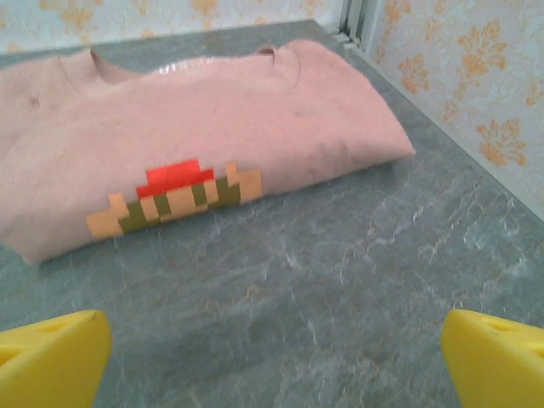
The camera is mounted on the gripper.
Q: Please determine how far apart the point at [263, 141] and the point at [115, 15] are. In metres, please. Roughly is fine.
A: 0.30 m.
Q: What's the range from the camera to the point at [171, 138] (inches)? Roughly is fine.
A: 7 in.
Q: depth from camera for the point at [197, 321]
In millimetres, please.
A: 168 mm.
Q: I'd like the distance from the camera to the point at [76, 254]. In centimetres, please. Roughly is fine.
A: 19 cm.
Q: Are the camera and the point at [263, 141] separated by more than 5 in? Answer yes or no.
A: Yes.
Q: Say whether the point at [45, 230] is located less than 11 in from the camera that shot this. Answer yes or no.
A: Yes.
